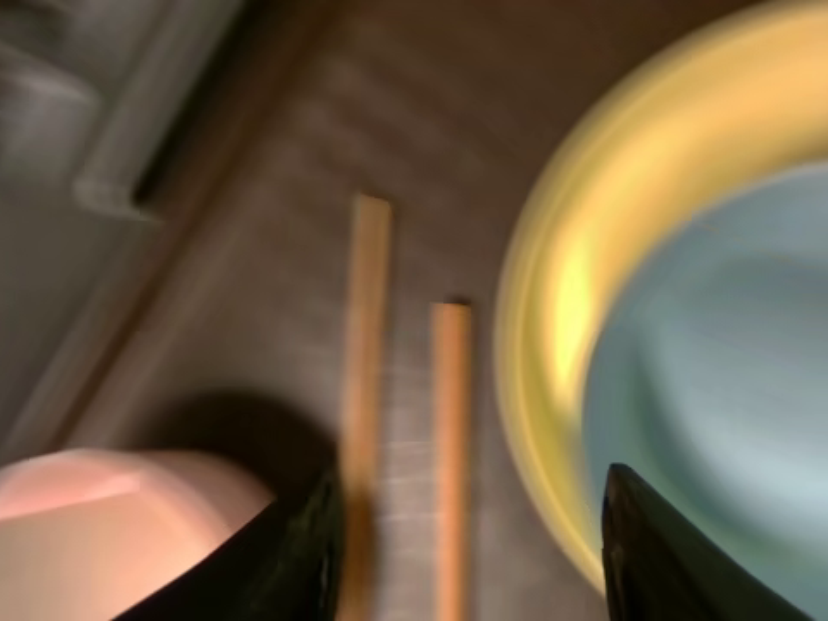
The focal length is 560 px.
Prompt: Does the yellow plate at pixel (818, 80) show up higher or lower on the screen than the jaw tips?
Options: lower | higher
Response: higher

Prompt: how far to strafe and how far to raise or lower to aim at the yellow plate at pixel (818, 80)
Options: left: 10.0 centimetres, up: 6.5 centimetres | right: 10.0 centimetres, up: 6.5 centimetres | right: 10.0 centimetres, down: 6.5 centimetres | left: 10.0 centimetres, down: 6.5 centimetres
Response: right: 10.0 centimetres, up: 6.5 centimetres

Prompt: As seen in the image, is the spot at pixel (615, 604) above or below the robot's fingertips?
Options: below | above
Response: below

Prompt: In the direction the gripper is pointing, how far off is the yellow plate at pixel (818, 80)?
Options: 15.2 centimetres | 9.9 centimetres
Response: 9.9 centimetres

